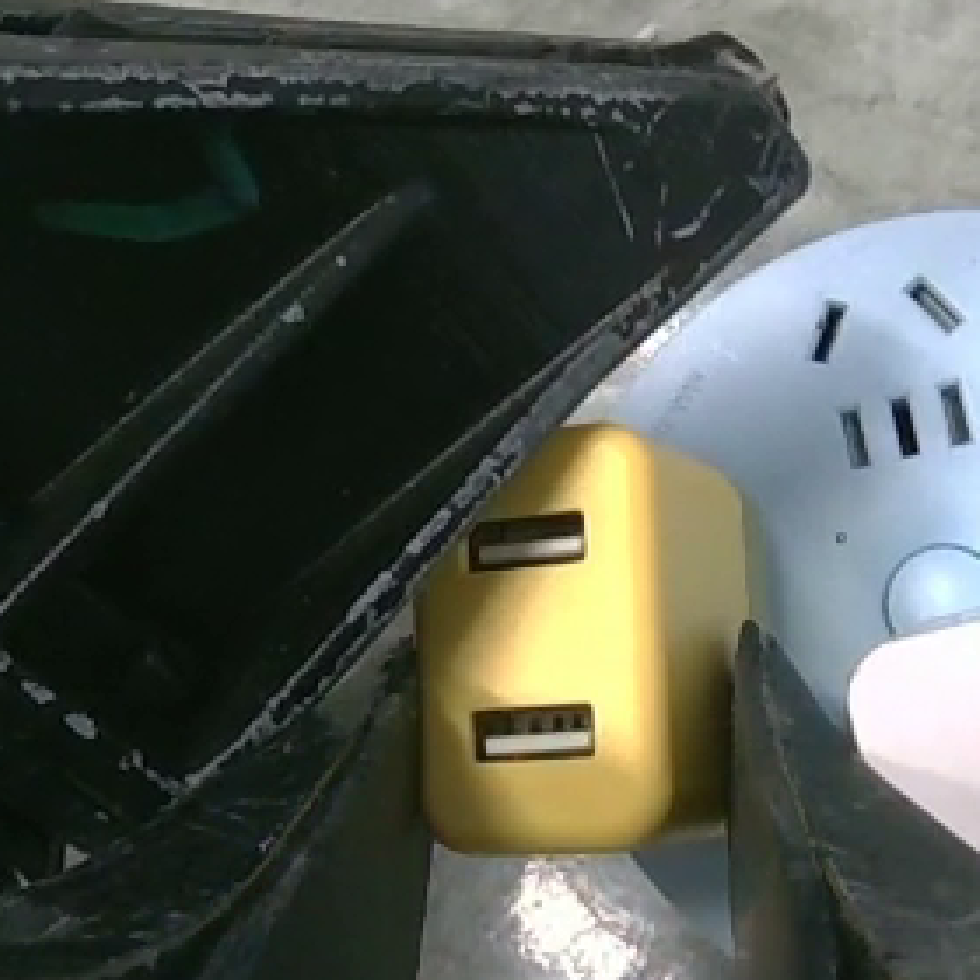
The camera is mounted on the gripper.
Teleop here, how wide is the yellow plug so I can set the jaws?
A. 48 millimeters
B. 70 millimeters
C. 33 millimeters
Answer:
C
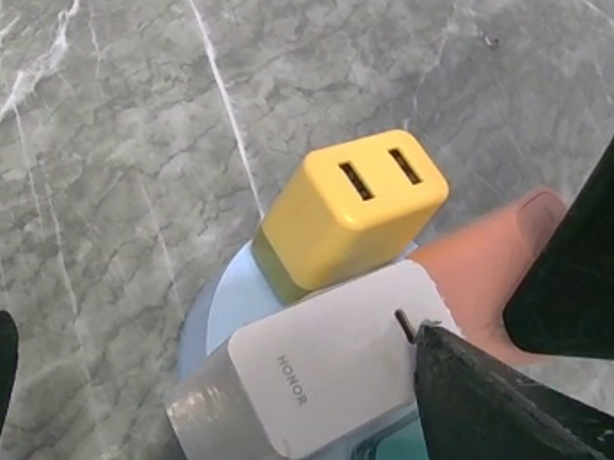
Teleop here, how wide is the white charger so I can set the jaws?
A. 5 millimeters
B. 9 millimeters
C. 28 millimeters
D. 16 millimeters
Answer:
C
